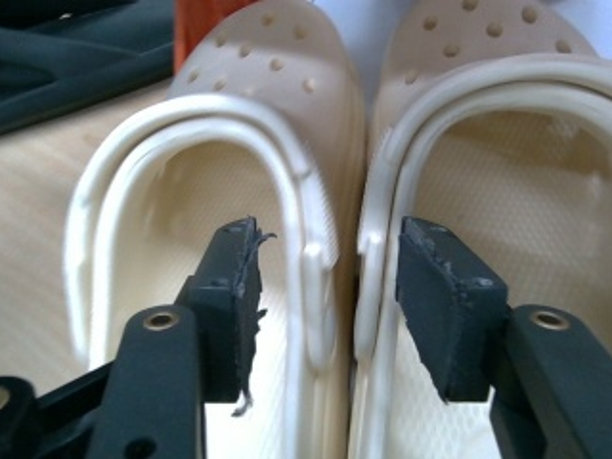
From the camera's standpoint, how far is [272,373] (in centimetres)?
17.6

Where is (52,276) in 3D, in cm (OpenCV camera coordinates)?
(-14.8, 2.7, 23.8)

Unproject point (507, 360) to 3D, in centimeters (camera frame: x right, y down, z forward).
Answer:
(3.5, 2.2, 7.2)

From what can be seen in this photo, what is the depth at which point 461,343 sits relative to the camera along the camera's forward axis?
74 mm

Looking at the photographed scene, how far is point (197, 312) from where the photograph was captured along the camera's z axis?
7.3 centimetres

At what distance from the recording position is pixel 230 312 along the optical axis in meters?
0.073

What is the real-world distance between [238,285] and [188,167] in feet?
0.393

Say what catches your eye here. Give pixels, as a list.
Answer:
- cream clogs (341,192)

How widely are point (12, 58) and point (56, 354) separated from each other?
8.60 inches

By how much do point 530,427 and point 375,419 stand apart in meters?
0.053

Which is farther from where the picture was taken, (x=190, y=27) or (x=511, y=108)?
(x=190, y=27)

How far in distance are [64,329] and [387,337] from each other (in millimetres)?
184

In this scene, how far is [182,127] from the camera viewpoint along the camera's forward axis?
129 mm

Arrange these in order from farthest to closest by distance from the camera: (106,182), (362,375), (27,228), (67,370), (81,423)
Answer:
(27,228)
(67,370)
(106,182)
(362,375)
(81,423)

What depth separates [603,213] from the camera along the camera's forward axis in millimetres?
133

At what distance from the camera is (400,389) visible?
131mm

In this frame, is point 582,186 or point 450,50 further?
point 450,50

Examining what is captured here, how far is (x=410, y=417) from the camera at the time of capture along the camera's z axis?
0.129m
